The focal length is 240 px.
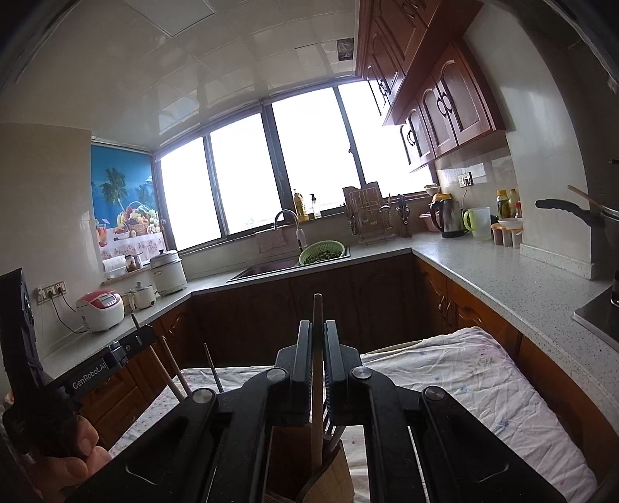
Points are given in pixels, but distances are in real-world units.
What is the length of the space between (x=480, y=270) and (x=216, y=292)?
1421 millimetres

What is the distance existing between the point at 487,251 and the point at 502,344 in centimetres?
50.3

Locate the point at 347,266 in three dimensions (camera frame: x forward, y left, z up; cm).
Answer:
(129.4, -17.8, -0.2)

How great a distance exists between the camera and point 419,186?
5.978 feet

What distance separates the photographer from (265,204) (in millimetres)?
2068

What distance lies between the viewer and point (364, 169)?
6.207 feet

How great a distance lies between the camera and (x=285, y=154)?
6.400 feet

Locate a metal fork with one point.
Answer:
(333, 428)

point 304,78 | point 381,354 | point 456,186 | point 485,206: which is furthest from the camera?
point 304,78

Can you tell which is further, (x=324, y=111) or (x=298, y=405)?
(x=324, y=111)

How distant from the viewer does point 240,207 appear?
2107mm

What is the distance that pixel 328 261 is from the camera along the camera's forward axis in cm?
137.4

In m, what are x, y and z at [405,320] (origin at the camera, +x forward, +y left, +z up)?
(1.298, -0.529, -0.323)

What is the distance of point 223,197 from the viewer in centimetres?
210.4

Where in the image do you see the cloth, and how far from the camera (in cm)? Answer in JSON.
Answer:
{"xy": [484, 387], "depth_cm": 28.1}

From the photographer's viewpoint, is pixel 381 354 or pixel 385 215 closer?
pixel 381 354

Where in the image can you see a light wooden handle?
(318,310)

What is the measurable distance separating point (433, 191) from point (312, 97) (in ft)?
4.512

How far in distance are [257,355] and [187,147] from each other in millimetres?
2123

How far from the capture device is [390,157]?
1.832 meters
